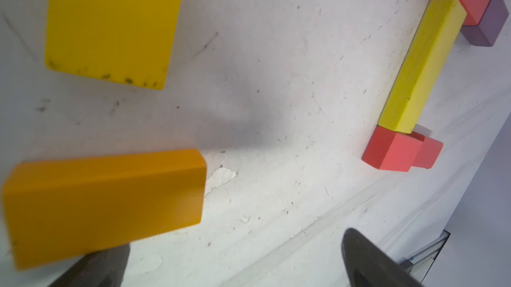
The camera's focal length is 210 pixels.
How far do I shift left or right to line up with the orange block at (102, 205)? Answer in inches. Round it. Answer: left by 2
